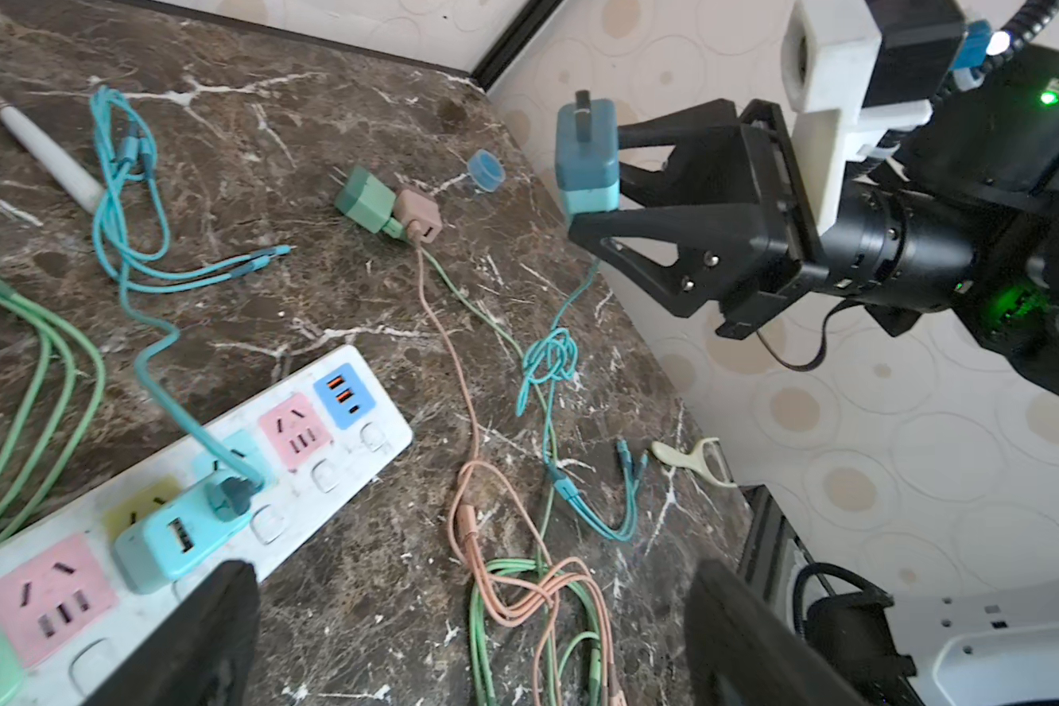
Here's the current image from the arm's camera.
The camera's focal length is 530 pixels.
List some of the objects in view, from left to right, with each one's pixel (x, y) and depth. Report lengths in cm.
green power adapter: [363, 199], 46.9 cm
blue bottle cap: [487, 172], 66.2 cm

